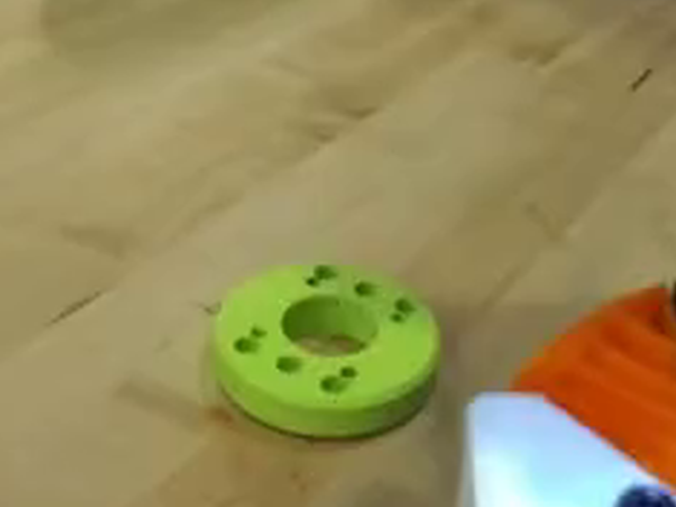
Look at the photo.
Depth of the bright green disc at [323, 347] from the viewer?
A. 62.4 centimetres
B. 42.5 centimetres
B
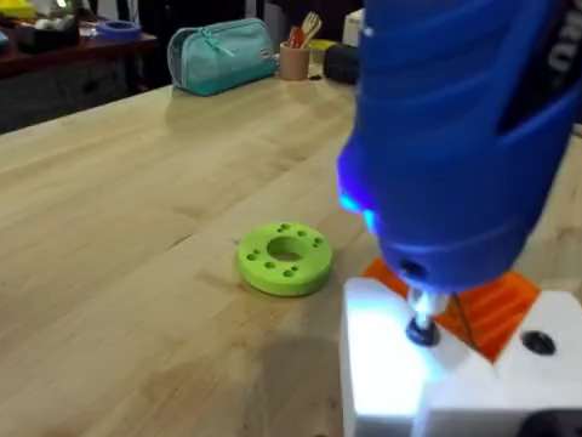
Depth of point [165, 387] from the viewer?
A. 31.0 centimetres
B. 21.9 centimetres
A
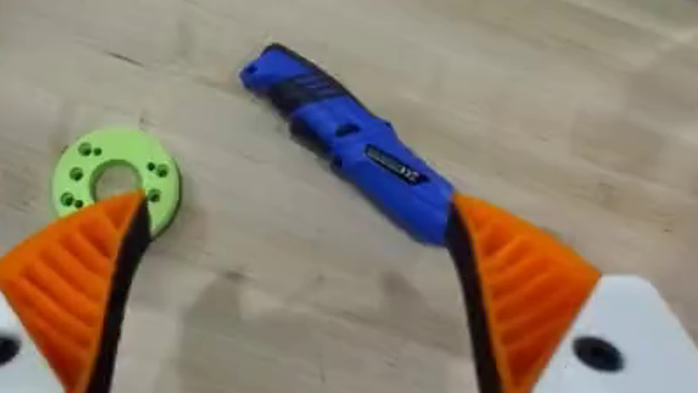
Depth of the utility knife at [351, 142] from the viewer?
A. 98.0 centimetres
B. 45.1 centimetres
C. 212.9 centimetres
B
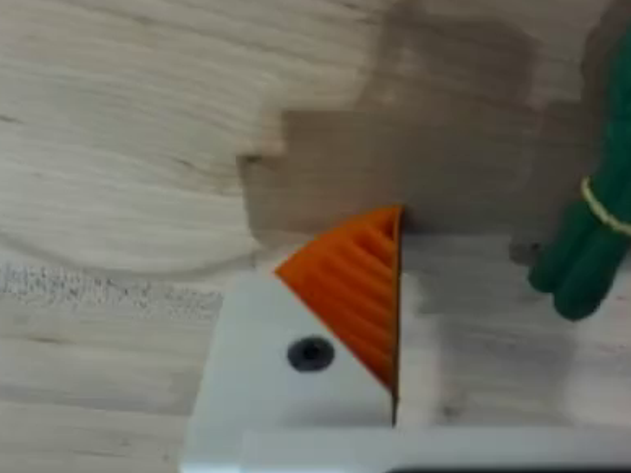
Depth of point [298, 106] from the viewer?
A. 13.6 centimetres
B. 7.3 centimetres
A
